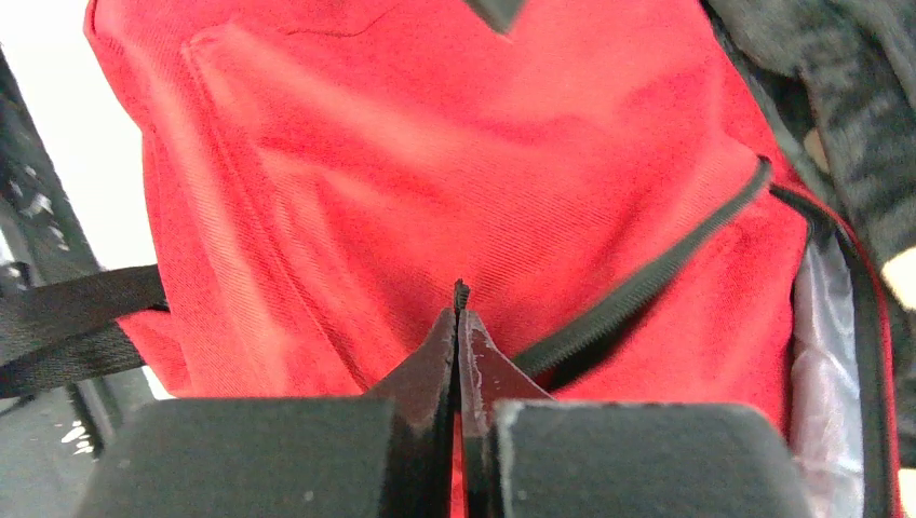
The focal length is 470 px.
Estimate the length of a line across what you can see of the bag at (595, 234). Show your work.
Real size ~ 39.0 cm
Edge pixels: (145, 168), (873, 275)
Size in the image = sqrt((873 - 145)**2 + (275 - 168)**2) = 736 px
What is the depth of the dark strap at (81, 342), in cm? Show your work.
Real size ~ 4.5 cm
Edge pixels: (68, 282), (89, 377)
Size in the image = sqrt((89 - 68)**2 + (377 - 282)**2) = 97 px
Depth = focal length * real size / size in the image = 470 * 4.5 / 97 = 21.8 cm
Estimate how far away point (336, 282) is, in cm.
16.9
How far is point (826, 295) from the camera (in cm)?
26.6
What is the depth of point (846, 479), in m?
0.23
